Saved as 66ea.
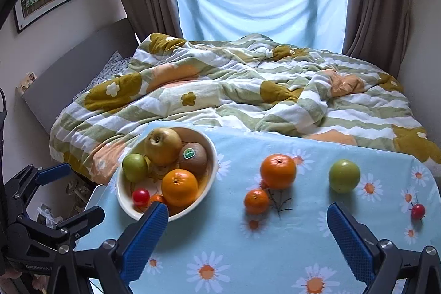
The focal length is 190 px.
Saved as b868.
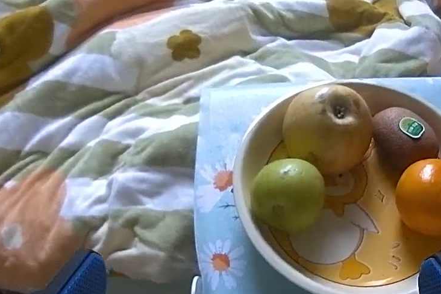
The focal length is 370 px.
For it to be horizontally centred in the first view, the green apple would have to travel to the left.
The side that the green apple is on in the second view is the right.
